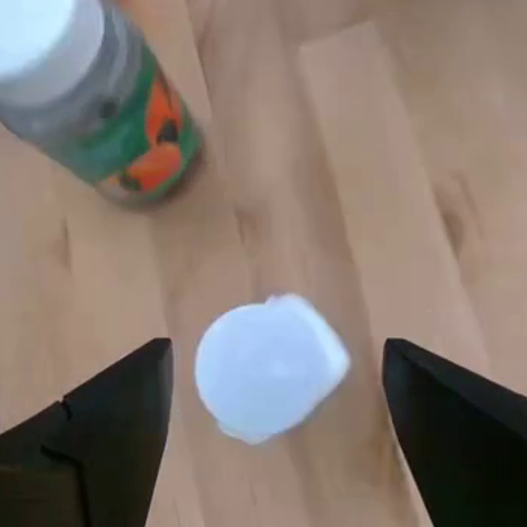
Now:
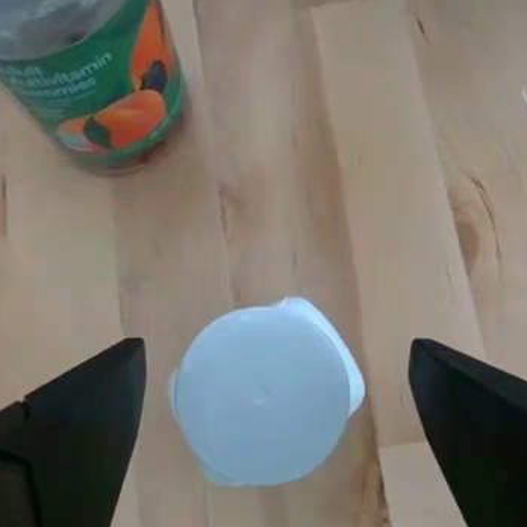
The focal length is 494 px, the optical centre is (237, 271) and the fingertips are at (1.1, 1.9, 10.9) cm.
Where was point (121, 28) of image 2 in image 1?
[135, 104]
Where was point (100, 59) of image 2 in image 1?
[123, 130]
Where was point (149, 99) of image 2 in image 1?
[166, 150]
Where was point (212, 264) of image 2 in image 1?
[236, 273]
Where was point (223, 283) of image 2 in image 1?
[246, 287]
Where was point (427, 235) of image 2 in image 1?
[417, 229]
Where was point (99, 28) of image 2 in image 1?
[119, 108]
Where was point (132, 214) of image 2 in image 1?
[166, 240]
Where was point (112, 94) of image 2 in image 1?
[136, 153]
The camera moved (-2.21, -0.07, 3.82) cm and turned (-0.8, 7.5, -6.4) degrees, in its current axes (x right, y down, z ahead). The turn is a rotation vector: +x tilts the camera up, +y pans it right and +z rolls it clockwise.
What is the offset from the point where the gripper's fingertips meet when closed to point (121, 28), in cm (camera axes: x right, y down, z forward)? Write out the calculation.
In image 1: (135, 104)
Lens distortion: small
With the camera's turn undone = (135, 104) rotated by (0.8, -7.5, 6.4) degrees = (86, 76)
Shift in y = 76 - 28 = 48 px
Pixels from centre = 76 - 271 = -195 px
Depth = (focal length · move down - pixels from centre · move ahead) / shift = (494 · (-0.07) - (-195) · 3.82) / 48 = (-34.58 - (-744.9)) / 48 = 710.32 / 48 = 14.8 cm
Right of the camera = (x - centre x) · depth / focal length = (121 - 237) · 14.8 / 494 = -3.5 cm
Down from the camera = (y - centre y) · depth / focal length = (28 - 271) · 14.8 / 494 = -7.3 cm
From the fingertips = (right, down, depth) - fingertips = (-3.5, -7.3, 14.8) - (1.1, 1.9, 10.9) = (-4.6, -9.2, 3.9) cm
Is that point where the fingertips would close? no
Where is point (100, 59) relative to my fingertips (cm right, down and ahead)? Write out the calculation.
In image 1: (123, 130)
Lens distortion: small
With the camera's turn undone = (123, 130) rotated by (0.8, -7.5, 6.4) degrees = (70, 101)
Shift in y = 101 - 59 = 42 px
Pixels from centre = 101 - 271 = -170 px
Depth = (focal length · move down - pixels from centre · move ahead) / shift = (494 · (-0.07) - (-170) · 3.82) / 42 = (-34.58 - (-649.4)) / 42 = 614.82 / 42 = 14.6 cm
Right of the camera = (x - centre x) · depth / focal length = (100 - 237) · 14.6 / 494 = -4.0 cm
Down from the camera = (y - centre y) · depth / focal length = (59 - 271) · 14.6 / 494 = -6.3 cm
From the fingertips = (right, down, depth) - fingertips = (-4.0, -6.3, 14.6) - (1.1, 1.9, 10.9) = (-5.1, -8.2, 3.7) cm
Is that point where the fingertips would close? no
